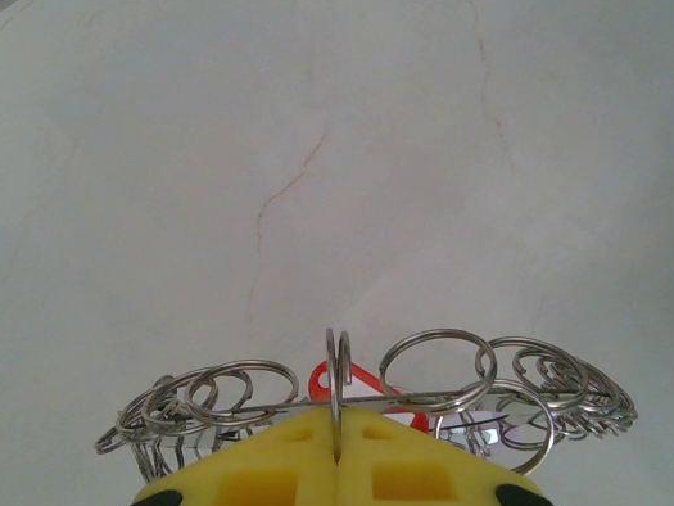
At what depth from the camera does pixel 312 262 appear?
290mm

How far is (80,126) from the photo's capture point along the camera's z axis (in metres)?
0.343

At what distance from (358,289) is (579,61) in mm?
209

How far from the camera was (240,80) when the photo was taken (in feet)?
1.131

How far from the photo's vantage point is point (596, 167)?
0.295 m

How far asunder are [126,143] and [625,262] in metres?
0.314

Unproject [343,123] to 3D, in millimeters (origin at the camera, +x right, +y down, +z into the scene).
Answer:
(4, -83, 323)

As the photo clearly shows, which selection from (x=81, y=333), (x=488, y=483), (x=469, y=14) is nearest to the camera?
(x=488, y=483)

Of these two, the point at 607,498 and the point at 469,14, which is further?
the point at 469,14

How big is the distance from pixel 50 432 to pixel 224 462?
0.250 m

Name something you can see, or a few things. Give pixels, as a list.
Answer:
- keyring (333, 364)

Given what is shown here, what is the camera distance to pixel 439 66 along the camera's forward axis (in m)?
0.333

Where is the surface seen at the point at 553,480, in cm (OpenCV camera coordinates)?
(10.2, 10.7, 23.8)

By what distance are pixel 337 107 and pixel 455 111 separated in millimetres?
76

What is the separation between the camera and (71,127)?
0.343 meters

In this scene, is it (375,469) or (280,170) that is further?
(280,170)

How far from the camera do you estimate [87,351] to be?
0.283 metres

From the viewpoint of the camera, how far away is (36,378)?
280mm
